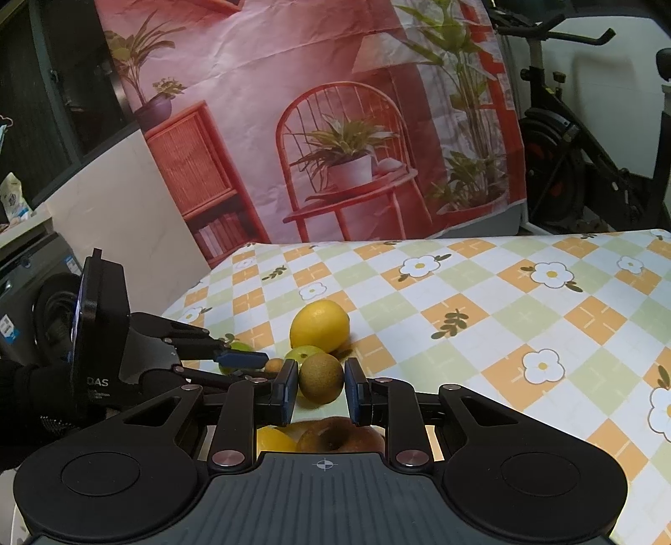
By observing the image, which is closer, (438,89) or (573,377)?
(573,377)

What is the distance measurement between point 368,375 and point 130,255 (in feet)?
4.068

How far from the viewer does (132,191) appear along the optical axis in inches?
40.89

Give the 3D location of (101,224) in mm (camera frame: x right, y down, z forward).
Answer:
(-927, -292, 1057)

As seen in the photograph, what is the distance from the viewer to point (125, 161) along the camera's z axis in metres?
0.975

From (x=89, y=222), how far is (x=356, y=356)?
4.270ft

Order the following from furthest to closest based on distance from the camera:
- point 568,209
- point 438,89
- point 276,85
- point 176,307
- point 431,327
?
point 568,209, point 438,89, point 276,85, point 176,307, point 431,327

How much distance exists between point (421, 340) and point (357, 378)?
0.205m

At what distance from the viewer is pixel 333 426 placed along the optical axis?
0.598 feet

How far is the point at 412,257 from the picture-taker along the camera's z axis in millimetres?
435

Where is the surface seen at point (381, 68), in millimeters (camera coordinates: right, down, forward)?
(178, -677, 752)

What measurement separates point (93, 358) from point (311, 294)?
0.323m

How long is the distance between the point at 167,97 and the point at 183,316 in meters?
0.634

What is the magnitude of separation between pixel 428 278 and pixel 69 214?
1403 millimetres

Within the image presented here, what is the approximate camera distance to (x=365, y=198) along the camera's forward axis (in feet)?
3.107

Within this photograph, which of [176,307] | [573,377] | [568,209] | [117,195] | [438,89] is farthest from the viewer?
[117,195]

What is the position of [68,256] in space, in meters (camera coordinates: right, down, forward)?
(-1.104, -0.161, 1.027)

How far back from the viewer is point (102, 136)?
103.7 cm

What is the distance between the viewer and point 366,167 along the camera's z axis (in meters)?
0.900

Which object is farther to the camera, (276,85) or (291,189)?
(291,189)

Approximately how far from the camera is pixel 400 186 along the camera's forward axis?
3.107ft

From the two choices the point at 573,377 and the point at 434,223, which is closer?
the point at 573,377

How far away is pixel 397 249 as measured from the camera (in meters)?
0.470
